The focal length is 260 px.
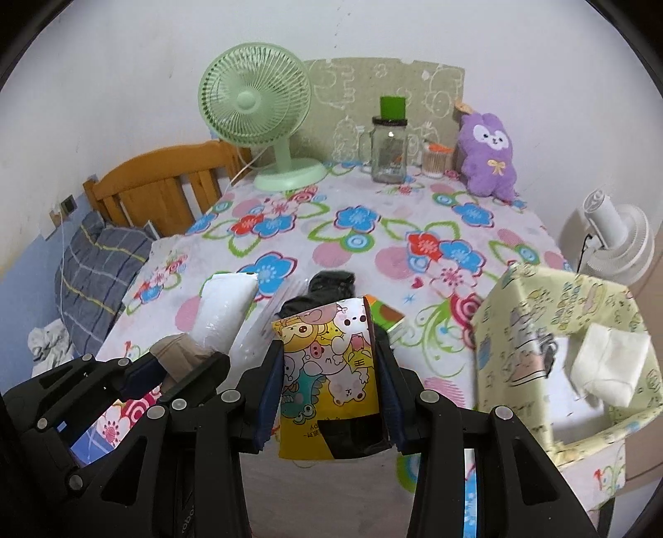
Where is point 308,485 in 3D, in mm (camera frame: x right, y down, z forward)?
(-17, 158, 153)

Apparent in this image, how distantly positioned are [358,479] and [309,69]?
72.9cm

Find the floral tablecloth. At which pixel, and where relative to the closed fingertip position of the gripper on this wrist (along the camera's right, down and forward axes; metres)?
(373, 231), offset (0.065, -0.115, 0.248)

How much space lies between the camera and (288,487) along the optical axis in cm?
15.2

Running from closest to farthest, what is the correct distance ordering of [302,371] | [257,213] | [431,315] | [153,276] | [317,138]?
[302,371]
[431,315]
[153,276]
[257,213]
[317,138]

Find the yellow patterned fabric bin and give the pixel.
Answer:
(555, 301)

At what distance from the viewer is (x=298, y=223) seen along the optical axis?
16.11 inches

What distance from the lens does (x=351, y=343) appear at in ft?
0.358

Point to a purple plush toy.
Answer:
(489,155)

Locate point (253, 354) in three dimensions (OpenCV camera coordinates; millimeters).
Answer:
(-77, 72, 245)

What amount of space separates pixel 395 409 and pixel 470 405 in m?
0.168

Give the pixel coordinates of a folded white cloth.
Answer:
(609, 368)

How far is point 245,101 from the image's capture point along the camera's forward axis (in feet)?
1.087

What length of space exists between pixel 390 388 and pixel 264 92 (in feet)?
1.472

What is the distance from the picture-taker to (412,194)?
0.461 metres

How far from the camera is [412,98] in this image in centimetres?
46.0

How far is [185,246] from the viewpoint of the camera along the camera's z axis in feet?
1.303

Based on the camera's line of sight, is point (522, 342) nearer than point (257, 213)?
Yes

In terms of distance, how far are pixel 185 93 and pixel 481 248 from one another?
0.831 m

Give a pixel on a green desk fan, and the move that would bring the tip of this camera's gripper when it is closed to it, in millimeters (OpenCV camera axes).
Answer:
(260, 108), offset (-118, -335, 218)

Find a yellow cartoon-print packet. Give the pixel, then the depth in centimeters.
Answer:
(327, 372), 10.4 centimeters

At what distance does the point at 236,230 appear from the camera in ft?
1.361

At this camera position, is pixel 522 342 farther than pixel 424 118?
No
